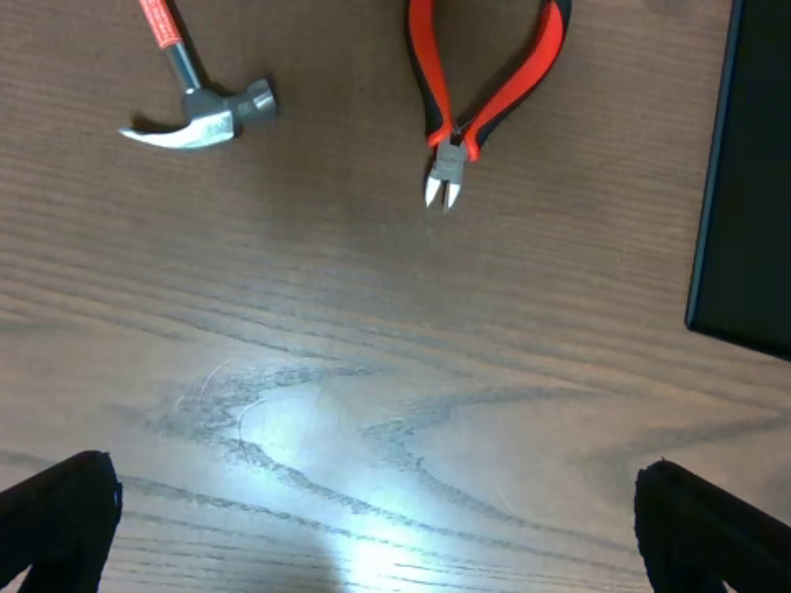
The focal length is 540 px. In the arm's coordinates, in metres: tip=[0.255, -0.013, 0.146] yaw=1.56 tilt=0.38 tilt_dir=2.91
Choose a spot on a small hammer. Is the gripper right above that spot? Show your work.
Small hammer: at (218, 114)
Going straight down, the gripper lands at: (350, 340)
Error right in the image ≈ -0.057 m
Error up in the image ≈ 0.098 m
Image right, in the arm's axes = (cos(yaw), sin(yaw)) = (cos(1.56), sin(1.56)) = (0.011, 1.000)
Image up, in the arm's axes = (-sin(yaw), cos(yaw)) = (-1.000, 0.011)
Move = error right · image right + error up · image up = -0.057 · (0.011, 1.000) + 0.098 · (-1.000, 0.011) = (-0.099, -0.056) m
New position = tip + move = (0.255, -0.013) + (-0.099, -0.056) = (0.156, -0.069) m
Length of the move = √((-0.099)² + (-0.056)²) = 0.114 m
Lined up (within 0.02 m)? 0.114 ≥ 0.02, so no
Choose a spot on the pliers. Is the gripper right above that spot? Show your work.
Pliers: at (455, 139)
Going straight down, the gripper lands at: (350, 340)
Error right in the image ≈ 0.045 m
Error up in the image ≈ 0.092 m
Image right, in the arm's axes = (cos(yaw), sin(yaw)) = (cos(1.56), sin(1.56)) = (0.011, 1.000)
Image up, in the arm's axes = (-sin(yaw), cos(yaw)) = (-1.000, 0.011)
Move = error right · image right + error up · image up = 0.045 · (0.011, 1.000) + 0.092 · (-1.000, 0.011) = (-0.092, 0.046) m
New position = tip + move = (0.255, -0.013) + (-0.092, 0.046) = (0.163, 0.033) m
Length of the move = √((-0.092)² + 0.046²) = 0.103 m
Lined up (within 0.02 m)? 0.103 ≥ 0.02, so no
